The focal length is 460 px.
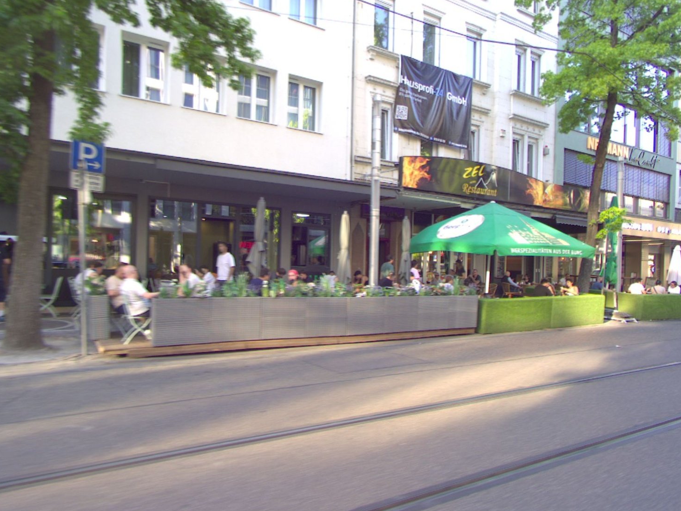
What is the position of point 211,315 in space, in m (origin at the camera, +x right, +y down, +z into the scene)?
(-2.23, 0.99, 7.72)

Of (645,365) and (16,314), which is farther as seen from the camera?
(645,365)

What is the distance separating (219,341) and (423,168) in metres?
9.27

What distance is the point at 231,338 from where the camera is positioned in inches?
316

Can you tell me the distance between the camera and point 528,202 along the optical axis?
17914 millimetres

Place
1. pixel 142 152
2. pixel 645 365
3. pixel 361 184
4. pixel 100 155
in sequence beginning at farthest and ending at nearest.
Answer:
pixel 361 184 > pixel 142 152 > pixel 100 155 > pixel 645 365

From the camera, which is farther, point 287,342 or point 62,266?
point 62,266

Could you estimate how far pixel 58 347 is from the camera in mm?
7286

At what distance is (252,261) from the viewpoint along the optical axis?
9.08m

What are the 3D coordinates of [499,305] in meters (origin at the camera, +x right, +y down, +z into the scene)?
(4.02, 1.22, 11.92)

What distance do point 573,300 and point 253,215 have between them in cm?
989

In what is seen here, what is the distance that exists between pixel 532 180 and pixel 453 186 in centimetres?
434

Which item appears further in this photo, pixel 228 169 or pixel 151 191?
pixel 151 191

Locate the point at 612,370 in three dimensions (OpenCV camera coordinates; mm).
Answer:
(4036, 1651, 7101)

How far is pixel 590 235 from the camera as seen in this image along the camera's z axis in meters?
15.8

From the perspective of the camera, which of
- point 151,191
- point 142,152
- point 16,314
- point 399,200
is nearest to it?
point 16,314

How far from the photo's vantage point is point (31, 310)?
7.06m

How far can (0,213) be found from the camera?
17.2 meters

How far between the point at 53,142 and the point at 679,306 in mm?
20509

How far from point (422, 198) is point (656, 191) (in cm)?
2001

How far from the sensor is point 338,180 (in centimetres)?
1281

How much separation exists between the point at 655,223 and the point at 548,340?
1681 cm

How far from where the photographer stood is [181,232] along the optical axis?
61.2 feet
